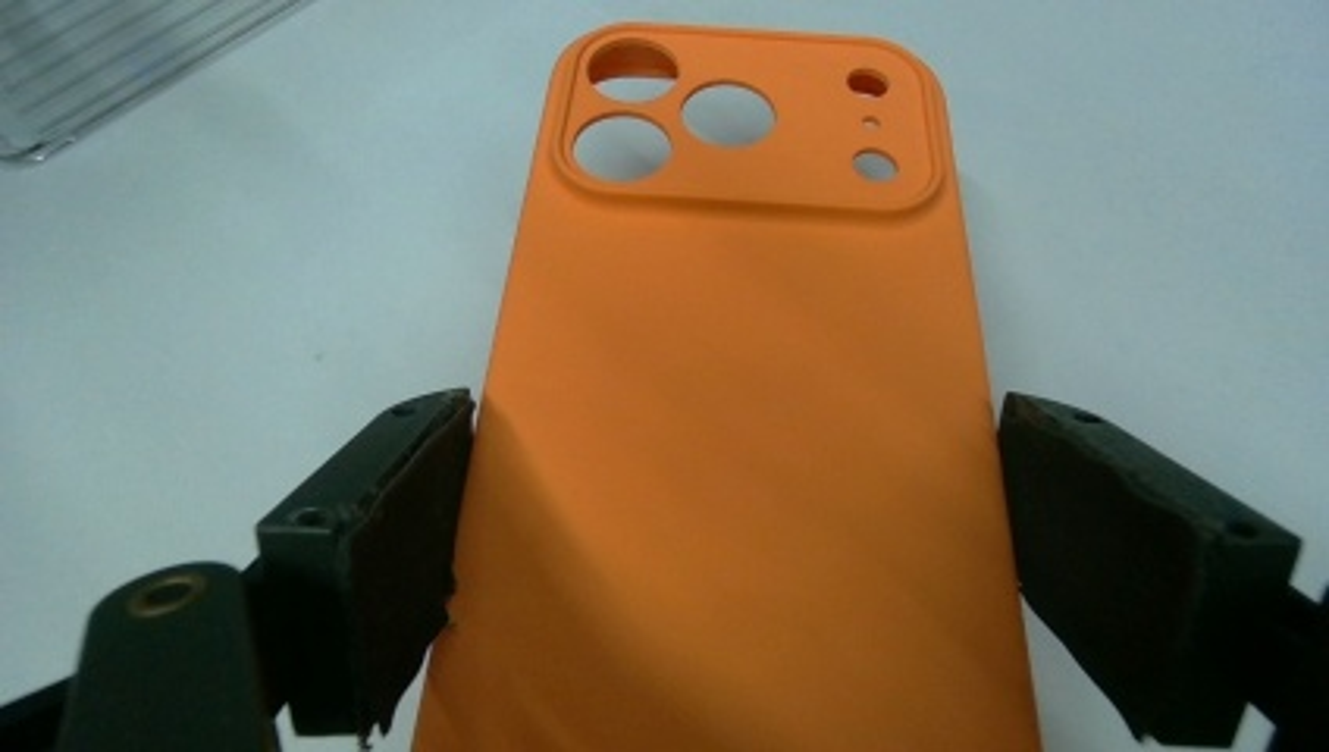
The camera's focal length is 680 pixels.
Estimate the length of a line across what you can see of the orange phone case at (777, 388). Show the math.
Physical size: about 6.5 cm
Endpoints: (484, 388), (988, 388)
Apparent size = 988 - 484 = 504 px
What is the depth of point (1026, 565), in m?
0.08
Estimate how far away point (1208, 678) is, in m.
0.06
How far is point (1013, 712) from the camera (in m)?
0.07
